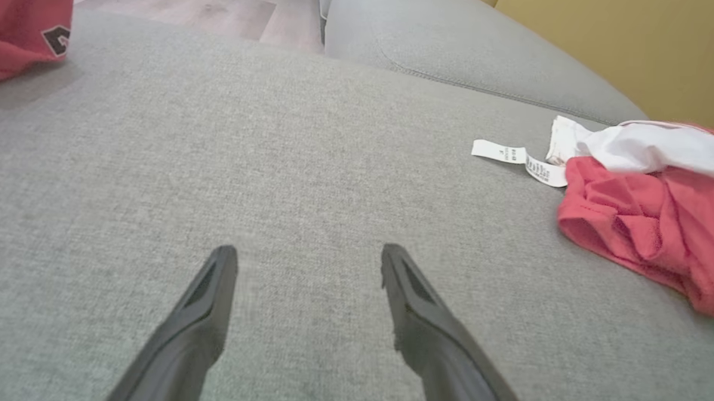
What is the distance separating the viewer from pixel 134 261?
130mm

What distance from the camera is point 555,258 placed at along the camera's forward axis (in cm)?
20.1

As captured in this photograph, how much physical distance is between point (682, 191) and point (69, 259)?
31.6 cm

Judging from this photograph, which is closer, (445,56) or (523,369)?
(523,369)

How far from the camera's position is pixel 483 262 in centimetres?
18.4

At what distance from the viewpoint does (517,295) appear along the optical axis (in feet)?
0.576

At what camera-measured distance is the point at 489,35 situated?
2.564 feet

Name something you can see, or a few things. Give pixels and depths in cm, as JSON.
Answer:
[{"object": "garment", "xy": [647, 225], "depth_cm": 22.6}]

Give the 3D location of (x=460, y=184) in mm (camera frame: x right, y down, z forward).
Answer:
(60, -9, 229)

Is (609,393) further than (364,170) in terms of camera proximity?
No

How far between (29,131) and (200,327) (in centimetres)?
17.1

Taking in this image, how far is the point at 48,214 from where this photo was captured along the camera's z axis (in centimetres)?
13.3

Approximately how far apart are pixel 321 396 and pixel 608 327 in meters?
0.140

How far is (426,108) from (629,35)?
85.5cm

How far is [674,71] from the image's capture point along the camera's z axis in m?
0.782

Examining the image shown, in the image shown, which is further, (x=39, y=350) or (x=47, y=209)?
(x=47, y=209)

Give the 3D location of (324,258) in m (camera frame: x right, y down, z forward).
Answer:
(-0.014, 0.025, 0.159)

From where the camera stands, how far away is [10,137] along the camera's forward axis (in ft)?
0.520
